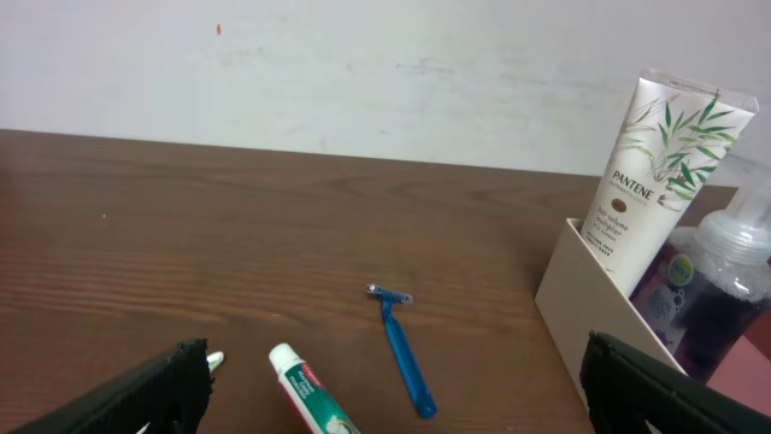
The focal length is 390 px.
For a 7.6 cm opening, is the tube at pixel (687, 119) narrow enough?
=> yes
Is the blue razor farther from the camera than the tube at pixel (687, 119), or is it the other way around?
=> the blue razor
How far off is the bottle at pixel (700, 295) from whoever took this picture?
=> 25.6 cm
